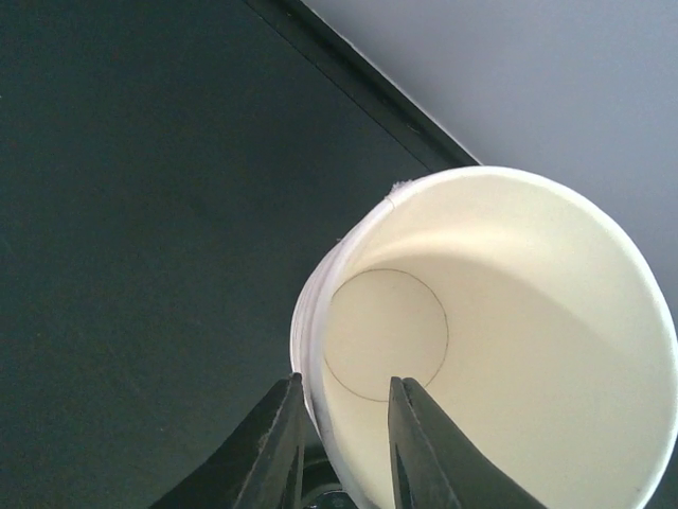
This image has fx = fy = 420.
Operator: 0.1 metres: is point [426, 494] farther than that from the camera? Yes or no?
Robot: no
Operator: Depth estimate for point [90, 475], please. [metres]
Robot: 0.234 metres
Operator: point [631, 346] further from lens than point [68, 175]
Yes or no?
Robot: no
